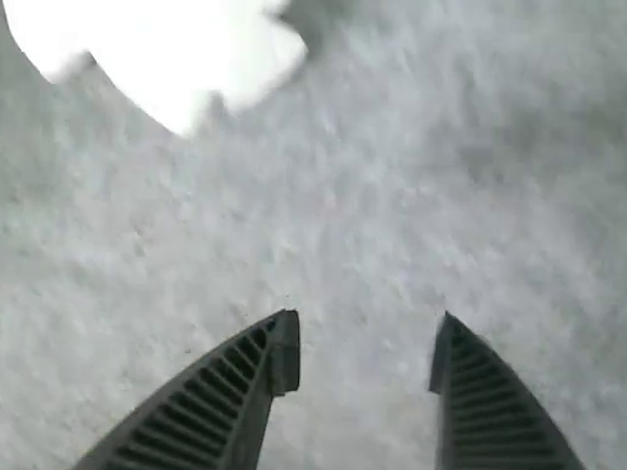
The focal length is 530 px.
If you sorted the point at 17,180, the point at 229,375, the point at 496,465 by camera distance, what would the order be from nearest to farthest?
the point at 496,465 < the point at 229,375 < the point at 17,180

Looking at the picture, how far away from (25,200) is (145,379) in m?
0.09

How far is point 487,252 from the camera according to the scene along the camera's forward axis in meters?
0.20

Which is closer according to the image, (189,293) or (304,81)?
(304,81)

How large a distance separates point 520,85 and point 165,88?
122 mm

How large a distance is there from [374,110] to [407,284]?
71 millimetres

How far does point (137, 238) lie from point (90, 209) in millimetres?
20

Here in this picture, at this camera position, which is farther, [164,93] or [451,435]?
[164,93]

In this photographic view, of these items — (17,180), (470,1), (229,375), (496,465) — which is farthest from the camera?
(17,180)

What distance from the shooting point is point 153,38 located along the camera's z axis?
0.18 metres

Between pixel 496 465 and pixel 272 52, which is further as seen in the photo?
pixel 272 52

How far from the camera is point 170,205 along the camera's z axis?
0.667 feet

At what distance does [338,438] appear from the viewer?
0.800 ft

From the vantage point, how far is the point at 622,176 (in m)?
0.19

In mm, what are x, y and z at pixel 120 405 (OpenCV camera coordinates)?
(-86, 77, 242)

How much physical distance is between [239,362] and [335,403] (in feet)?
0.43

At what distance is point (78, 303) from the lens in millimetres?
222

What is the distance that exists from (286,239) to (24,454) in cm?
16.8

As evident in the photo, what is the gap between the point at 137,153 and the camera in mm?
196

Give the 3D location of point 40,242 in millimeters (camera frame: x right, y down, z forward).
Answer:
(-106, 3, 212)

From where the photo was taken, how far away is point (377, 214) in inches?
7.91

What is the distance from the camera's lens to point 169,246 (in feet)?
0.69

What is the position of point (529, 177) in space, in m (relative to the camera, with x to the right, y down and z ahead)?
(0.079, -0.021, 0.193)
